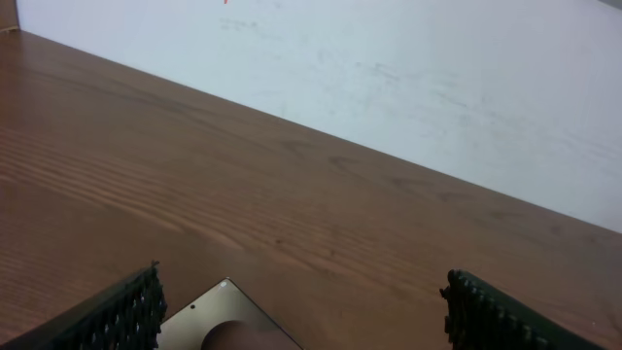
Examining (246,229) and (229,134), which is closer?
(246,229)

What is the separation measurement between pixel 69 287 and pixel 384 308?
26.5 centimetres

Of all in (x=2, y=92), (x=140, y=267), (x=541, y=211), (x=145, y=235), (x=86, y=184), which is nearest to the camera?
(x=140, y=267)

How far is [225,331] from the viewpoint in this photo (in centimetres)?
24.0

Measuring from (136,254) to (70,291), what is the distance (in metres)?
0.051

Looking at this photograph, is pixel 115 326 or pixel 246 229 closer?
pixel 115 326

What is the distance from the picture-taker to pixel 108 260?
0.256m

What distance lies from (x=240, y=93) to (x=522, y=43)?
1.626 feet

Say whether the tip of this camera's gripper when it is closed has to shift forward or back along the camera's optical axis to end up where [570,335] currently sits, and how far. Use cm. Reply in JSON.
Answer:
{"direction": "back", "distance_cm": 3.6}

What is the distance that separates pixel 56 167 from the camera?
1.044 ft

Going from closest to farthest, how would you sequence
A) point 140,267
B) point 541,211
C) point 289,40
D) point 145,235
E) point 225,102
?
point 140,267, point 145,235, point 289,40, point 225,102, point 541,211

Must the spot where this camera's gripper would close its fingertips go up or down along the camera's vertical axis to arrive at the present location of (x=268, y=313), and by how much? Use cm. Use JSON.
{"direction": "down", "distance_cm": 8.2}

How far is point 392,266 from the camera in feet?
1.187

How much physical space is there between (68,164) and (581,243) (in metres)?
0.816

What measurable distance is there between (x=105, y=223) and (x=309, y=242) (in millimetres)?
198

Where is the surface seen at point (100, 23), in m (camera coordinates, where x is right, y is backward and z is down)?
(-0.375, -0.551, -0.268)

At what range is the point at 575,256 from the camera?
538 millimetres

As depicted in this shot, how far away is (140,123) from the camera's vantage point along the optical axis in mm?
436

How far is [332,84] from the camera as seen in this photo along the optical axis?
0.576 meters

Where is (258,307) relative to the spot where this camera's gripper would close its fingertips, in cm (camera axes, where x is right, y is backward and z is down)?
(-4.5, -17.0, 7.7)

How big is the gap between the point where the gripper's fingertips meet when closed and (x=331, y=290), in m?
0.226

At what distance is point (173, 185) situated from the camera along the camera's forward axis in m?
0.355

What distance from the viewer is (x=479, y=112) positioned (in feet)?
1.917

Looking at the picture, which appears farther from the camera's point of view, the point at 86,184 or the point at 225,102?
the point at 225,102

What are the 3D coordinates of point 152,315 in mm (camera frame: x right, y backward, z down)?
(-46, -88, 40)

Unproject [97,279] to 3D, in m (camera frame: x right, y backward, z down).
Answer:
(-0.165, -0.240, 0.080)

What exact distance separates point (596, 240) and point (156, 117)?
0.840 meters
